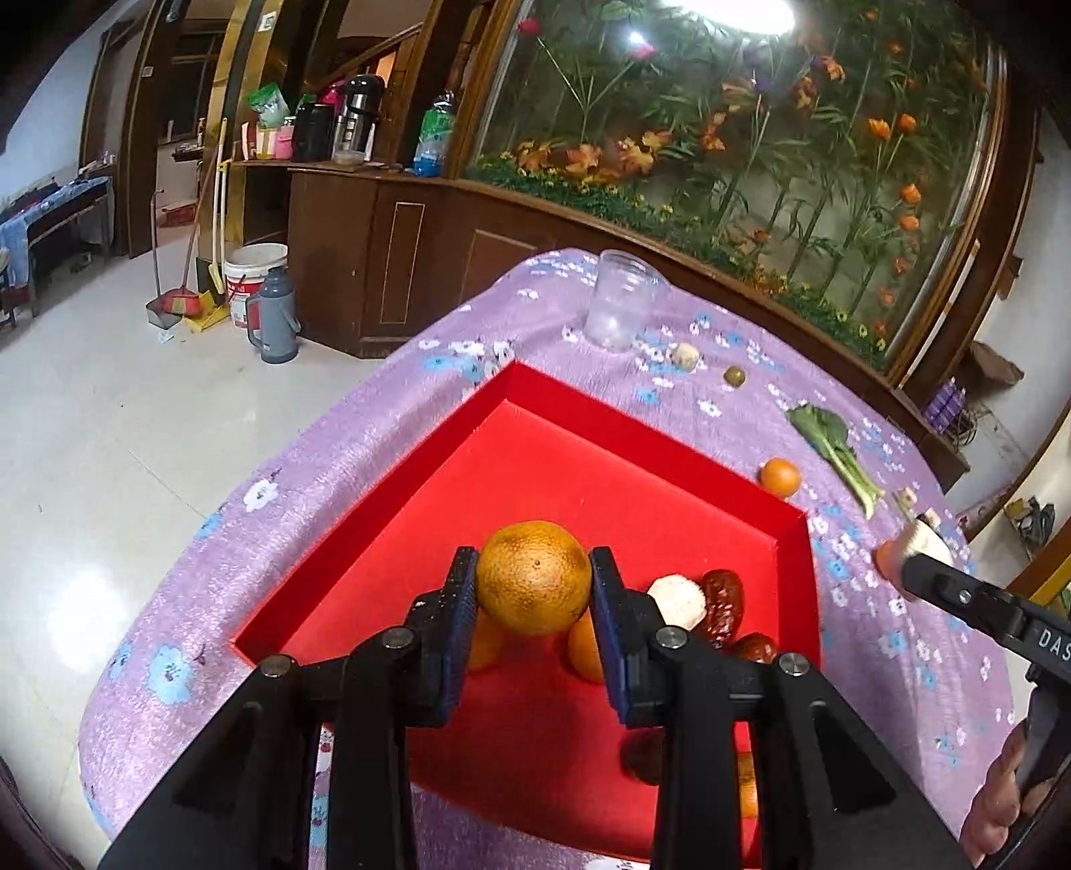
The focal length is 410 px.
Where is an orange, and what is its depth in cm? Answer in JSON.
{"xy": [533, 572], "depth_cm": 9.9}
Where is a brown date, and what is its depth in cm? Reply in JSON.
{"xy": [723, 587], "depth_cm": 18.8}
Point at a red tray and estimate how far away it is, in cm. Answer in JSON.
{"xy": [526, 753], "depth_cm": 12.7}
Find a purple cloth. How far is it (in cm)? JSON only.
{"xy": [541, 303], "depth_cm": 41.7}
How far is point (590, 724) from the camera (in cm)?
14.2
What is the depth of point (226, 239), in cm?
129.7
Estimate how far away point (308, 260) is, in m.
1.268
